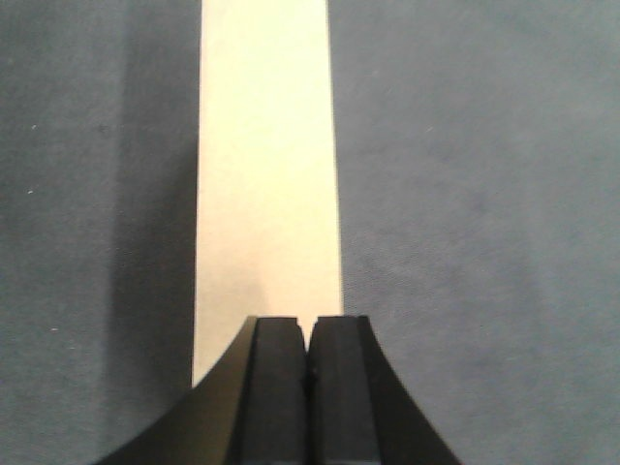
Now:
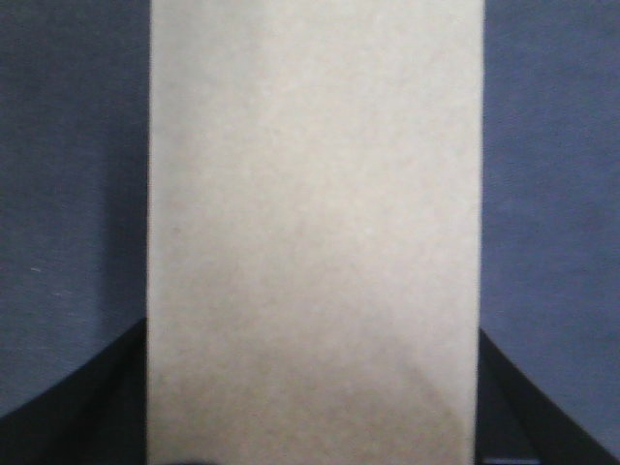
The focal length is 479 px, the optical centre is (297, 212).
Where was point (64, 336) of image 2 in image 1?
[74, 381]
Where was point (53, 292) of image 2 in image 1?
[68, 346]
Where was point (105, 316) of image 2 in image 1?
[107, 363]
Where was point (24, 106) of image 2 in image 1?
[54, 211]
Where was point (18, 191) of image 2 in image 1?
[46, 271]
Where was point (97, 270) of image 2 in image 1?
[102, 328]
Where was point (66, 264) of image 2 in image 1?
[79, 324]
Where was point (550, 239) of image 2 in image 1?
[426, 292]
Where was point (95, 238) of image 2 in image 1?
[101, 304]
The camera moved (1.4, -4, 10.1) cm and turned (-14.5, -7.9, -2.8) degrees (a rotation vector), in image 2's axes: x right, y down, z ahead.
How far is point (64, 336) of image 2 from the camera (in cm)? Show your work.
In image 1: (74, 381)
Lens distortion: small
With the camera's turn undone = (74, 381) rotated by (14.5, 7.9, 2.8) degrees = (155, 240)
Shift in y = 240 - 336 = -96 px
Pixels from centre = 240 - 212 = 28 px
Depth = (focal length * move down - pixels from centre * move ahead) / shift = (479 * (-4) - 28 * 10.1) / (-96) = (-1916 - 282.8) / (-96) = -2198.8 / (-96) = 22.9 cm
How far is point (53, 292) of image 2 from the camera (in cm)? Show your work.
In image 1: (68, 346)
Lens distortion: small
With the camera's turn undone = (68, 346) rotated by (14.5, 7.9, 2.8) degrees = (148, 209)
Shift in x = 148 - 53 = 95 px
Pixels from centre = 148 - 297 = -149 px
Depth = (focal length * move right - pixels from centre * move ahead) / shift = (479 * 1.4 - (-149) * 10.1) / 95 = (670.6 - (-1504.9)) / 95 = 2175.5 / 95 = 22.9 cm
